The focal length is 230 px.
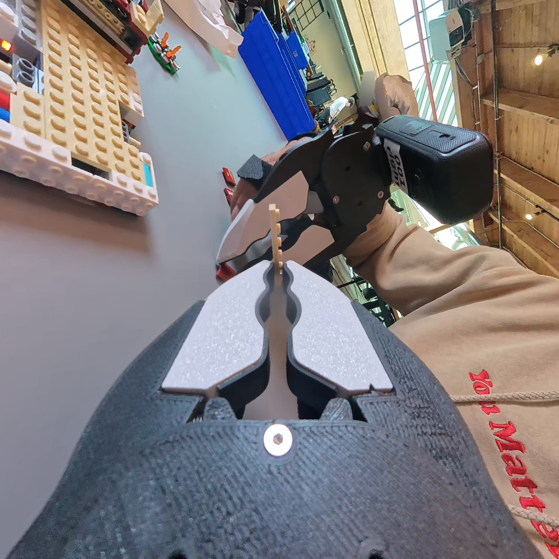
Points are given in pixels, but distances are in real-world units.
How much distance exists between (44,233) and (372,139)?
0.200 meters

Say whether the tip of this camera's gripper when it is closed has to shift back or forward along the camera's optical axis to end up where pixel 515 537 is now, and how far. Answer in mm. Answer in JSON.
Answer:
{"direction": "back", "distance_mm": 103}

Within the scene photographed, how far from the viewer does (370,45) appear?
4.893 metres

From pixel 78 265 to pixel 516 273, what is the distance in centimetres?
41.2

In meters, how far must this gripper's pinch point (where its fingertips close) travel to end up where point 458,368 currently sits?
0.229

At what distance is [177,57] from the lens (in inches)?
10.34

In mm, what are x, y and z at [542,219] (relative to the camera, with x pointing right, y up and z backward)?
(4403, 1010, -3921)

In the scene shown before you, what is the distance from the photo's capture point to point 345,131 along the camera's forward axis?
6.93 inches

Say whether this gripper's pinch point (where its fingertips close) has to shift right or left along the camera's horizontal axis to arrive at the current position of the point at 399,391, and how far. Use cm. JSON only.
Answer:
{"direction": "right", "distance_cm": 3.3}

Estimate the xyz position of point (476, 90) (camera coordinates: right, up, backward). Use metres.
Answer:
(3.247, 3.108, -3.861)

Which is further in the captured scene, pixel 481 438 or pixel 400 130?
pixel 481 438

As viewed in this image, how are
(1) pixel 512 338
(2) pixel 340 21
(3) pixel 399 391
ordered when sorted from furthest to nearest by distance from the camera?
(2) pixel 340 21 → (1) pixel 512 338 → (3) pixel 399 391

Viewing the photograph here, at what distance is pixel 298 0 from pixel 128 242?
730.0 centimetres

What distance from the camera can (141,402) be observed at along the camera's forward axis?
0.060m

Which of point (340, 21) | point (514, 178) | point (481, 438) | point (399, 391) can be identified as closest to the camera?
point (399, 391)

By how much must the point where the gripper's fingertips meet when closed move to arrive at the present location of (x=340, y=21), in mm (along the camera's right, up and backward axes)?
(1264, 5331, -4714)

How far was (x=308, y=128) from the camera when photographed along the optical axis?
0.693 metres

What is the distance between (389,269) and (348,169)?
0.754ft

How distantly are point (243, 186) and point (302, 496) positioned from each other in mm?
194

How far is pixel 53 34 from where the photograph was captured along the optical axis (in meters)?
0.115

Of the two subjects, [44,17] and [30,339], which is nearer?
[30,339]

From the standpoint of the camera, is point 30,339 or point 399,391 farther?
point 30,339

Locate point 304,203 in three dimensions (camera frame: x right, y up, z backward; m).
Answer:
(0.019, 0.058, -0.180)

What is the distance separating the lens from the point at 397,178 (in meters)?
0.174

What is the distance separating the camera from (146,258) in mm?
139

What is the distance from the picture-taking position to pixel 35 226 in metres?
0.100

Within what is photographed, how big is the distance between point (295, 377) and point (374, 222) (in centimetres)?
30.9
